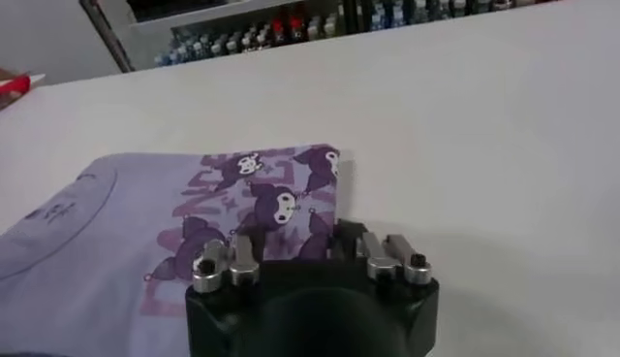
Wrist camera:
Q: Find the real distance, not the image one, between the surface at (x=517, y=52) and the surface at (x=238, y=28).
A: Just about 141.2cm.
Q: How far does the surface at (x=59, y=295) lie from the point of view of this shot?
A: Close to 23.4cm.
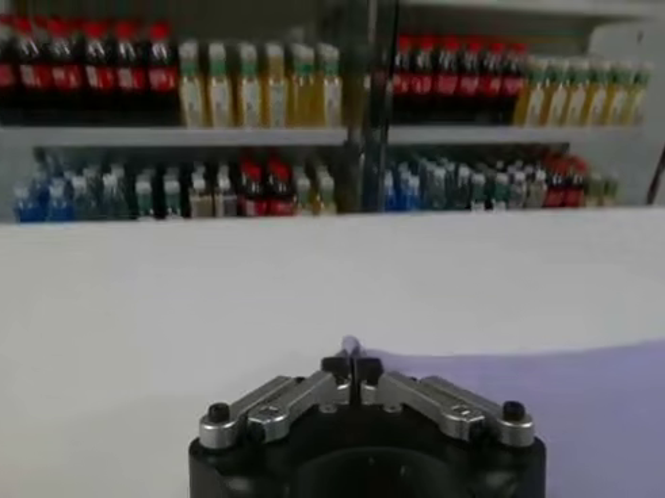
Q: Find the real distance, not the image one, between the surface at (x=318, y=186) and the surface at (x=566, y=470).
A: Just about 114.4cm.
Q: How far does the surface at (x=3, y=60) lie from the point of view of this shot?
A: Close to 100.3cm.
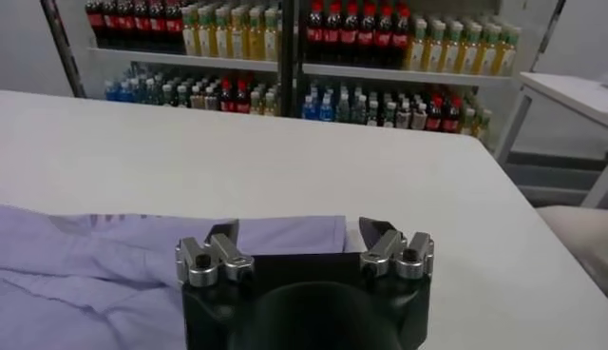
Q: Find the real distance, not the image one, between the surface at (x=75, y=219) and the surface at (x=278, y=17).
A: Just about 119.3cm.
Q: How far does the surface at (x=344, y=215) lie from the point of view of this shot?
A: Close to 40.6cm.
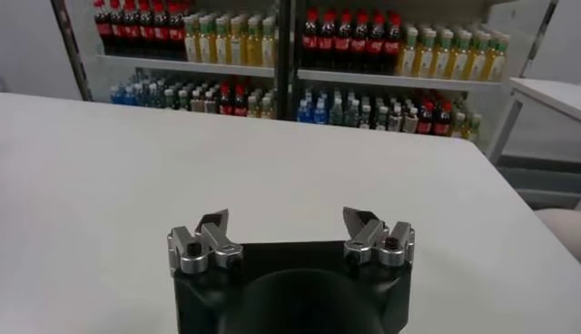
Q: Find the real distance, not the image one, between the surface at (x=487, y=293) and the surface at (x=383, y=61).
A: Just about 121.7cm.
Q: How far does the surface at (x=487, y=293) lie from the point of view of this shot?
A: Close to 30.0cm.
